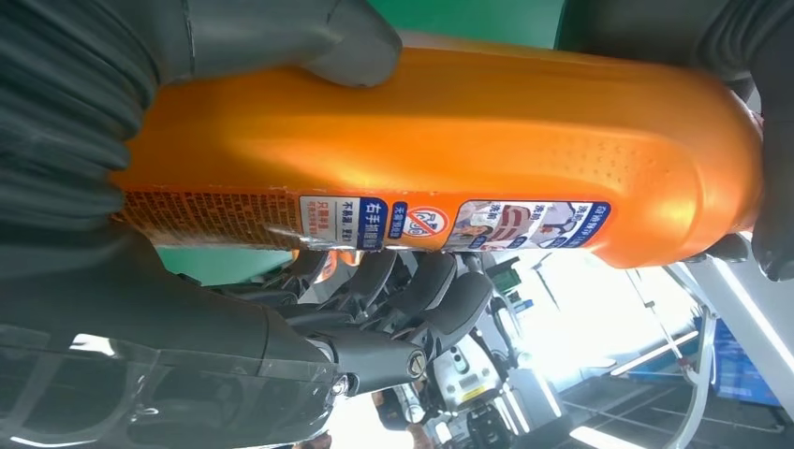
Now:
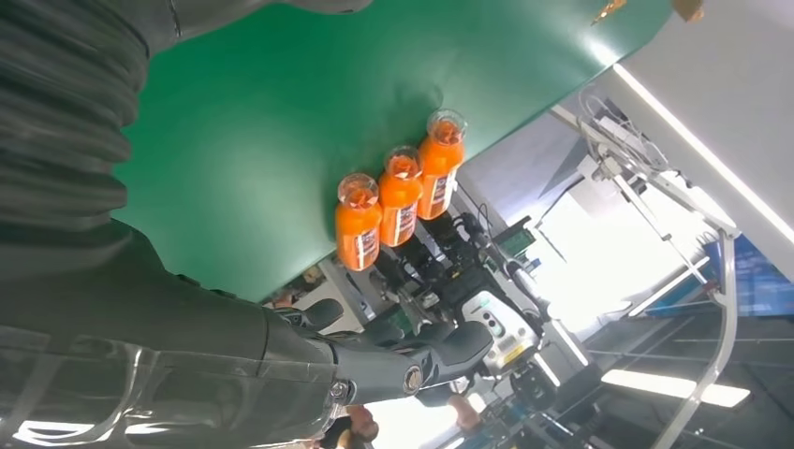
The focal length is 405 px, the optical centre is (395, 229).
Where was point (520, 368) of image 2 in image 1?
[477, 408]
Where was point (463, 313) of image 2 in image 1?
hidden
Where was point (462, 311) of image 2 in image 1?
hidden
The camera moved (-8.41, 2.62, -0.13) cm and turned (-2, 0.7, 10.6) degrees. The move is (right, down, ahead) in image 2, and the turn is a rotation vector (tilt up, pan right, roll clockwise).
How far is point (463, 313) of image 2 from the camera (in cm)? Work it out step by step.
In image 1: hidden, so can't triangulate
Estimated depth ≈ 181.0 cm
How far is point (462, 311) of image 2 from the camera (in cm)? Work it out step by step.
In image 1: hidden, so can't triangulate
Estimated depth ≈ 181.1 cm
